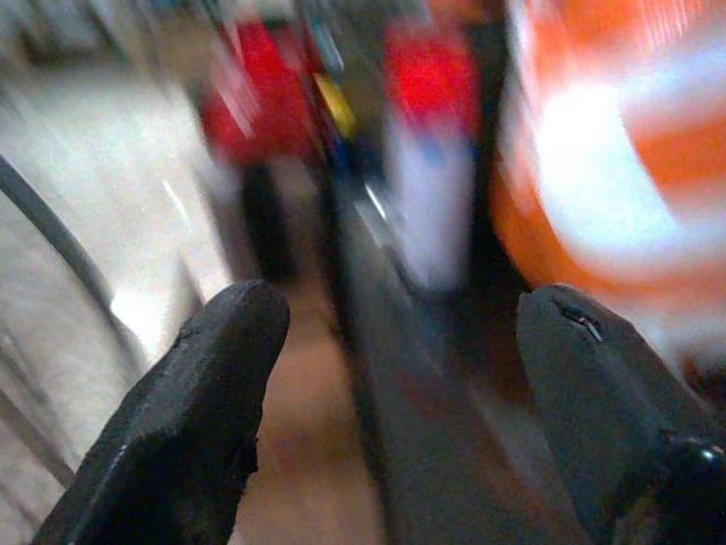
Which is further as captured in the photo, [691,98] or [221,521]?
[691,98]

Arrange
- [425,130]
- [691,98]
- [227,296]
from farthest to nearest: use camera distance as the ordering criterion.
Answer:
[425,130] → [691,98] → [227,296]

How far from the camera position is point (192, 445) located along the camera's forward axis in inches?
2.42

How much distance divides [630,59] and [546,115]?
51 mm

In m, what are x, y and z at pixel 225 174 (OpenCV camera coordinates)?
(-0.277, -0.192, 0.895)

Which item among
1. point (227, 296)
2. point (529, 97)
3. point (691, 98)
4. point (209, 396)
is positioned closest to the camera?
point (209, 396)

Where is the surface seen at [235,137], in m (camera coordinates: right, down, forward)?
(-0.266, -0.272, 0.926)

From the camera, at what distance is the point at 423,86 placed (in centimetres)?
32.6

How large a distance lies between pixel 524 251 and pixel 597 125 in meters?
0.103

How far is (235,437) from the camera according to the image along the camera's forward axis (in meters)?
0.073

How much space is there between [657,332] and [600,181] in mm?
114

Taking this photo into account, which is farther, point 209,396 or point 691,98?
point 691,98

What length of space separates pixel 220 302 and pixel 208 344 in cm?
1.6

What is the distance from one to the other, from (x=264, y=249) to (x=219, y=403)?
926mm

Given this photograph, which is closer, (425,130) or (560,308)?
(560,308)

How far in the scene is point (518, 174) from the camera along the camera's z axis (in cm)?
30.4

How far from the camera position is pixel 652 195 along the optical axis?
25.1 centimetres

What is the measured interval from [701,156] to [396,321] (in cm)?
24.2

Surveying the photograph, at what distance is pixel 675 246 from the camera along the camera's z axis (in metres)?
0.262

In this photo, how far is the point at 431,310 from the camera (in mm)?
399

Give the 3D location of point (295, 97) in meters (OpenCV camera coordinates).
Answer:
(-0.141, -0.348, 0.907)

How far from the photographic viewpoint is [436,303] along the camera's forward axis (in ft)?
1.326

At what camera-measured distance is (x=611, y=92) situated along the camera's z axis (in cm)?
24.0
